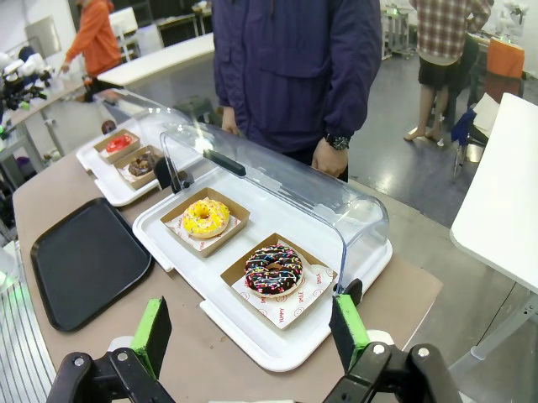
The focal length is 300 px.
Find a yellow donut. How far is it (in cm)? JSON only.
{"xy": [206, 217], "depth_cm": 60.4}
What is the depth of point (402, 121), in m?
2.64
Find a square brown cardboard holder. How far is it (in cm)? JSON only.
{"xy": [236, 209], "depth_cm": 60.6}
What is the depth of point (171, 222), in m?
0.62
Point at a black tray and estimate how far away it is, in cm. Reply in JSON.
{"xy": [88, 259], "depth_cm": 57.6}
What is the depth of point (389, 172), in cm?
209.1
